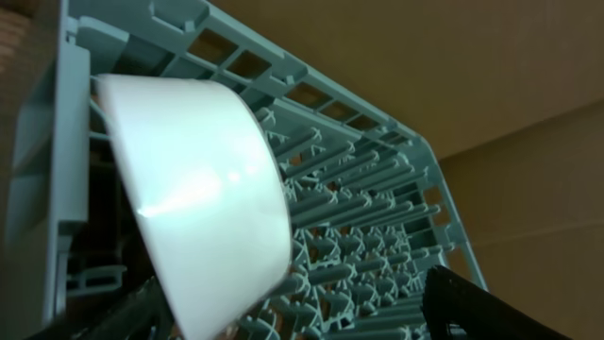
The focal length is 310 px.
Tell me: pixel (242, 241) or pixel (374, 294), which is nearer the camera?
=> Pixel (242, 241) is nearer.
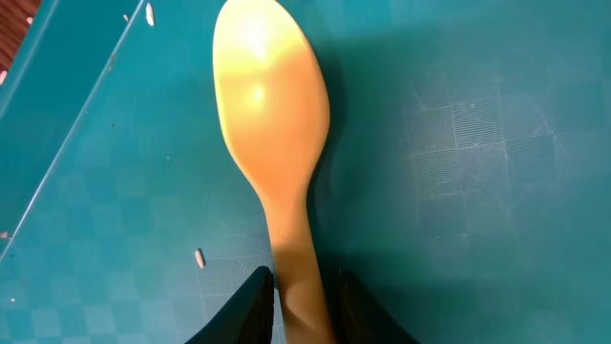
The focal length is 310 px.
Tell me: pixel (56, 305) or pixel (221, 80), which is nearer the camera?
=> Pixel (221, 80) is nearer.
